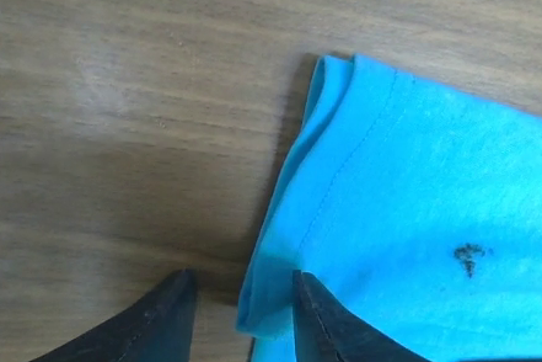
If you want to line up with the blue cloth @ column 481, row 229, is it a left or a right move?
1. left
2. right
-> 2.
